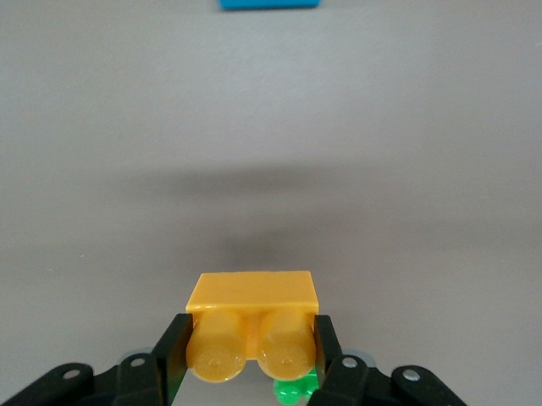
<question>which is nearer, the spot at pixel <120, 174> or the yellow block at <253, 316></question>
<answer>The yellow block at <253, 316></answer>
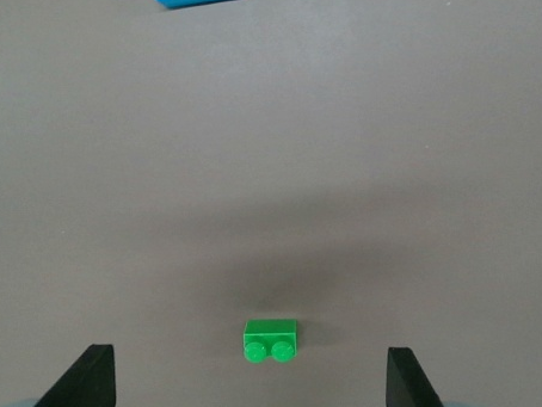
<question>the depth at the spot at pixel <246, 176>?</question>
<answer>55.7 centimeters</answer>
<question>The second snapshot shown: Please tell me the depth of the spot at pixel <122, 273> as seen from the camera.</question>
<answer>59.3 centimeters</answer>
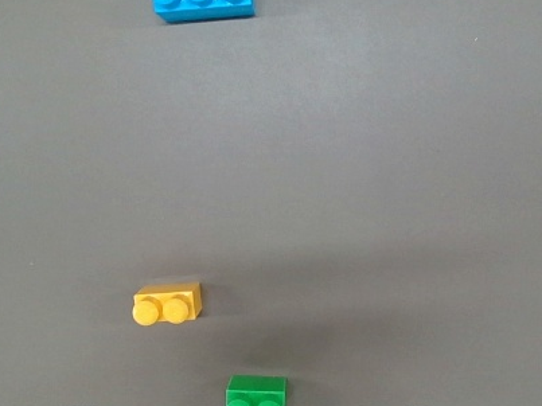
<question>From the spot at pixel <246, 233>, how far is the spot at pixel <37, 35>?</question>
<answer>30.1 centimeters</answer>
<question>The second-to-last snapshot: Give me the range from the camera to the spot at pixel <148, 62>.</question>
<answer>53.5 centimeters</answer>
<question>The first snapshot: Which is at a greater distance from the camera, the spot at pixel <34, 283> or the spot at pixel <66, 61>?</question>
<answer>The spot at pixel <34, 283></answer>
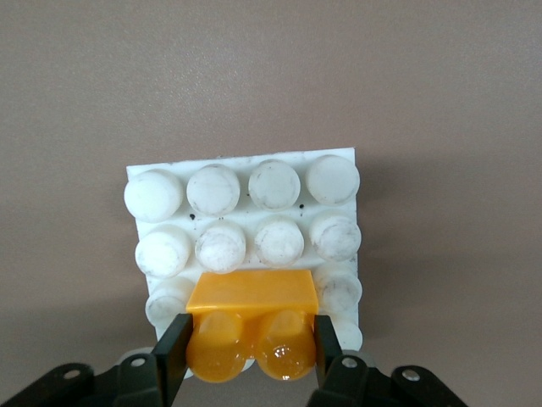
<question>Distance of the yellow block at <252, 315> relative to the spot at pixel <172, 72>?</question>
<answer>13.3 centimeters</answer>
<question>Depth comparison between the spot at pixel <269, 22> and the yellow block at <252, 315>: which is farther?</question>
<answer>The spot at pixel <269, 22></answer>
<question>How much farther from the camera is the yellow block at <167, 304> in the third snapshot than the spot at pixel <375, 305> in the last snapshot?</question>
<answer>31.1 centimeters</answer>
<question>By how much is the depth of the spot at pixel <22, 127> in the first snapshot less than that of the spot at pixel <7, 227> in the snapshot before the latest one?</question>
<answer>25.4 centimeters</answer>
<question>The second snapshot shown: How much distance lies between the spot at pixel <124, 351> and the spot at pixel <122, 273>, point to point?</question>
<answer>10.8 centimeters</answer>
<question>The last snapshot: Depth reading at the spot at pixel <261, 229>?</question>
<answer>17.9 centimeters</answer>
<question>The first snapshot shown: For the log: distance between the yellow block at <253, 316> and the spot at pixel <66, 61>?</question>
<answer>31.5 centimeters</answer>
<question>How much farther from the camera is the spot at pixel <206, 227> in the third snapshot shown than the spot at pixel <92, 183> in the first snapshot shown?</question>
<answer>22.3 centimeters</answer>
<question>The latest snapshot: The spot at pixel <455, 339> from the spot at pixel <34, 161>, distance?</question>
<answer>29.0 centimeters</answer>
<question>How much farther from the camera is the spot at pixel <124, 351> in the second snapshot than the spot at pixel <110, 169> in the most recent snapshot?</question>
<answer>43.0 centimeters</answer>
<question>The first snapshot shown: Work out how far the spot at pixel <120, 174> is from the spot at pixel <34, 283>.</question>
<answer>17.0 centimeters</answer>
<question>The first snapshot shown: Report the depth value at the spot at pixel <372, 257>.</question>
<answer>38.2 centimeters</answer>
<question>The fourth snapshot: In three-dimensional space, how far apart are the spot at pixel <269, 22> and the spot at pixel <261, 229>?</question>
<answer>11.1 centimeters</answer>
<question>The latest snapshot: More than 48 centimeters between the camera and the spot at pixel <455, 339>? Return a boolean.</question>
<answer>False</answer>
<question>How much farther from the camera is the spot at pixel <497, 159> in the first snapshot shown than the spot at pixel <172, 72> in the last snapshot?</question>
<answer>17.9 centimeters</answer>
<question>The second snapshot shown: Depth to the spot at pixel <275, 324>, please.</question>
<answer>58.3 centimeters</answer>
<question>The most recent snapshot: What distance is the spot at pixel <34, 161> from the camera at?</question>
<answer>18.3 centimeters</answer>
